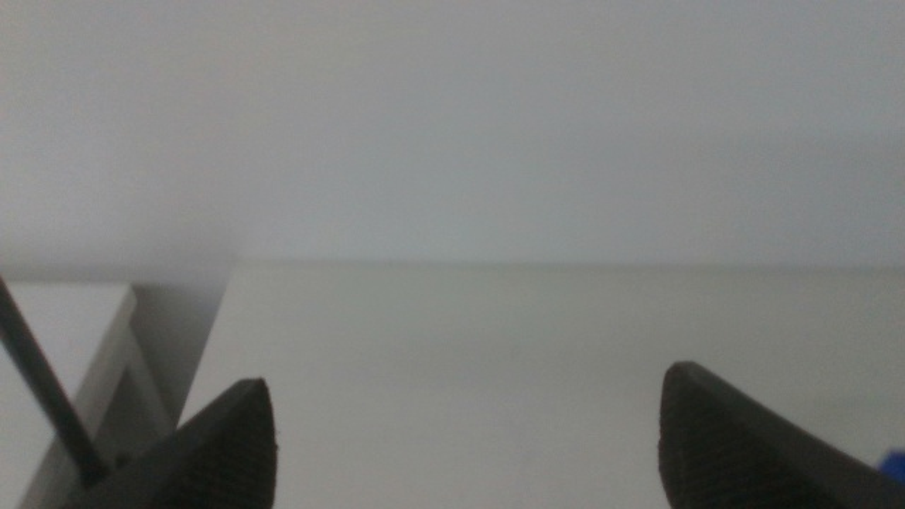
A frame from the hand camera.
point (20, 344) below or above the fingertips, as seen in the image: above
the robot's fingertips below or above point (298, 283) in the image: below
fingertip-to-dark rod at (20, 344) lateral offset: 294 millimetres left
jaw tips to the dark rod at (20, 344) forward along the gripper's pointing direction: 282 millimetres
